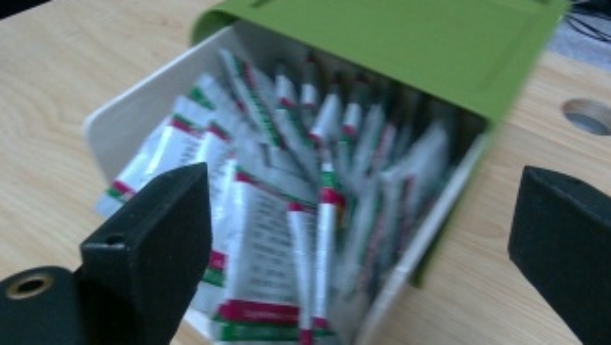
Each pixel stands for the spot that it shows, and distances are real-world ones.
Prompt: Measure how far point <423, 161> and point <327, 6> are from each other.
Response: 99 millimetres

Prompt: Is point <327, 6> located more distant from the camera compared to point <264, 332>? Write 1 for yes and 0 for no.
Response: 1

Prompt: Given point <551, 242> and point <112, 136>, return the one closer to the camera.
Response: point <551, 242>

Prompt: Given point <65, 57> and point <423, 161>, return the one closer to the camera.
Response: point <423, 161>

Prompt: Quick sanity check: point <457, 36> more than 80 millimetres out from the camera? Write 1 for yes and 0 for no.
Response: 1

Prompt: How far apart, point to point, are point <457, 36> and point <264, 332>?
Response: 152 millimetres

